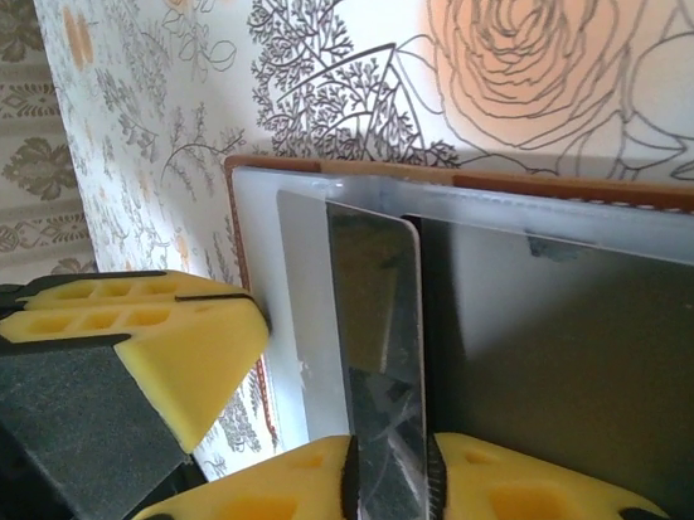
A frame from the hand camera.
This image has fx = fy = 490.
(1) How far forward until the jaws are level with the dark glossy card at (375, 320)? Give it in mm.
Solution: 13
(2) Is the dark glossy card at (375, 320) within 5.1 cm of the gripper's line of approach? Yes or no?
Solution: Yes
